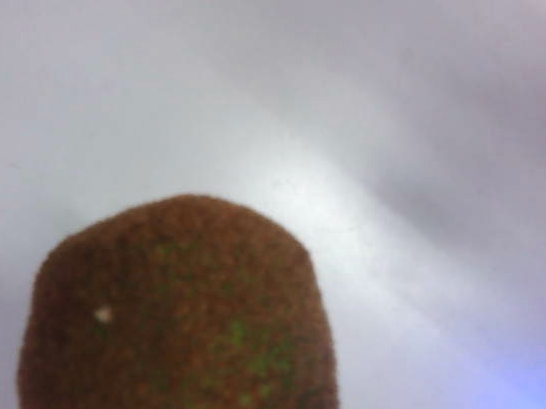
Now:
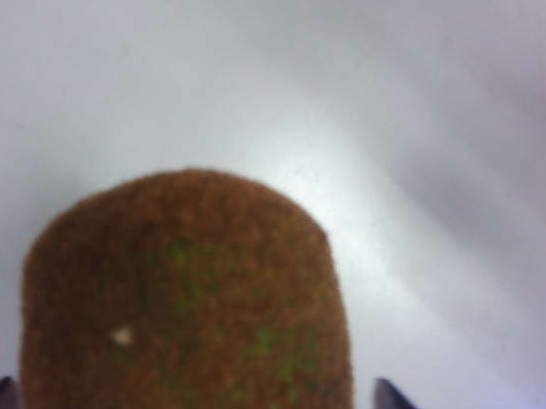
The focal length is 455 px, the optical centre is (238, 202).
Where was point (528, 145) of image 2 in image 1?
[493, 143]
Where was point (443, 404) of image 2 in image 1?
[434, 398]
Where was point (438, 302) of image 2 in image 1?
[420, 301]
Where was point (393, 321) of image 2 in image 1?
[377, 321]
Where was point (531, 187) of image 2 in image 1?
[500, 183]
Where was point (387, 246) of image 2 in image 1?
[365, 251]
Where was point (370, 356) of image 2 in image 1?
[358, 357]
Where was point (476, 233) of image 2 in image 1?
[450, 232]
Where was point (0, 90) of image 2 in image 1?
out of view
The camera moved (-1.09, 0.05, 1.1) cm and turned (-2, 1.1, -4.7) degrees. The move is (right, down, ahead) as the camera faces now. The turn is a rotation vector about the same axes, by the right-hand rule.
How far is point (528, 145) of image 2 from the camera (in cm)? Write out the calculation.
Match in image 1: (493, 143)
Lens distortion: small
Corrected for the turn = (493, 143) rotated by (2, -1.1, 4.7) degrees = (487, 148)
Disparity in x = 487 - 528 = -41 px
Pixels from centre = 487 - 238 = 249 px
Depth = (focal length * move right - pixels from centre * move ahead) / disparity = (455 * (-1.09) - 249 * 1.1) / (-41) = (-495.95 - 273.9) / (-41) = -769.85 / (-41) = 18.8 cm
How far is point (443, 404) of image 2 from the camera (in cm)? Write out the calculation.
Match in image 1: (434, 398)
Lens distortion: small
Corrected for the turn = (434, 398) rotated by (2, -1.1, 4.7) degrees = (405, 393)
Disparity in x = 405 - 443 = -38 px
Pixels from centre = 405 - 238 = 167 px
Depth = (focal length * move right - pixels from centre * move ahead) / disparity = (455 * (-1.09) - 167 * 1.1) / (-38) = (-495.95 - 183.7) / (-38) = -679.65 / (-38) = 17.9 cm
